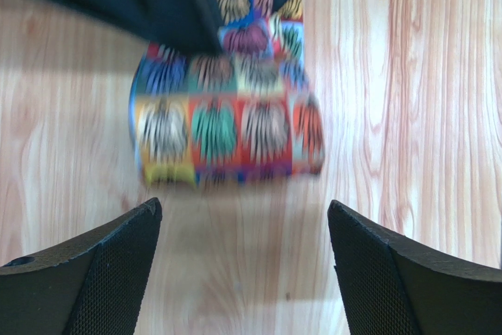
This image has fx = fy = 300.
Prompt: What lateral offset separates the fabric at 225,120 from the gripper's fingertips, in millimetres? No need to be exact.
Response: Left 7 mm.

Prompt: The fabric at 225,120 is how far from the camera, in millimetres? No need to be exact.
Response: Roughly 124 mm.

